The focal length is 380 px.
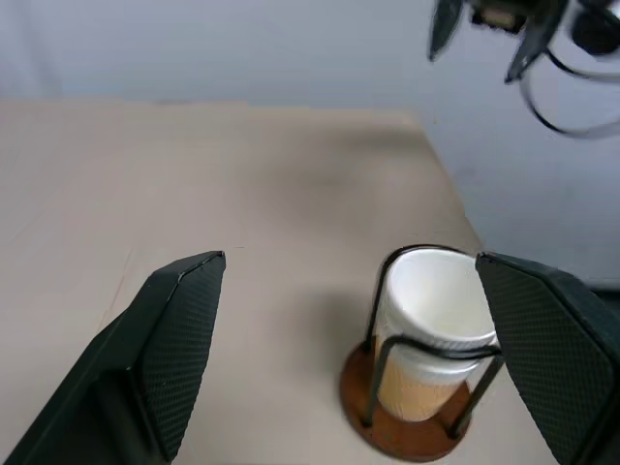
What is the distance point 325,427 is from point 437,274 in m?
0.14

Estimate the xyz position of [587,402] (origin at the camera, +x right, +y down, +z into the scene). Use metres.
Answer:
(0.045, 0.028, 0.062)

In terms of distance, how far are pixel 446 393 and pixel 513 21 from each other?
25.8 cm

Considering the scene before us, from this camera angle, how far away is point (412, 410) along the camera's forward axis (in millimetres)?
277

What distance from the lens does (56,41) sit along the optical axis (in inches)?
32.61

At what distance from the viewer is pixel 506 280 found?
0.09 m

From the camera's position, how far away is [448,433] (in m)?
0.28

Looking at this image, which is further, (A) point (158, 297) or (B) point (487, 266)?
(B) point (487, 266)

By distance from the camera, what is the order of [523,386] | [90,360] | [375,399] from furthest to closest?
[375,399], [523,386], [90,360]

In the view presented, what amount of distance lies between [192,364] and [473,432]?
0.29m

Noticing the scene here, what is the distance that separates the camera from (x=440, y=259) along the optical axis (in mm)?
268

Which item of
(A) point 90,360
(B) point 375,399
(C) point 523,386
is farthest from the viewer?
(B) point 375,399

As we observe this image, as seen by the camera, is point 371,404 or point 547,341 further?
point 371,404

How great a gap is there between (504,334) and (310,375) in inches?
9.94

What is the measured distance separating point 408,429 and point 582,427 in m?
0.25

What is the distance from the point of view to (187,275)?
76 mm

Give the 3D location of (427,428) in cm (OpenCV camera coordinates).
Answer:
(8.6, 14.6, 28.6)

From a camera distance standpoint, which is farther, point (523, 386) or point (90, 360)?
point (523, 386)

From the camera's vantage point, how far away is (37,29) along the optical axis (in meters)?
0.82

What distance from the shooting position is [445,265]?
26.9 cm

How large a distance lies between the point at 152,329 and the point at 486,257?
8.2 cm

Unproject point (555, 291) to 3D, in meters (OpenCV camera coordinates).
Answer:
(0.046, 0.011, 0.072)

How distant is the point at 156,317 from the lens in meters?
0.07
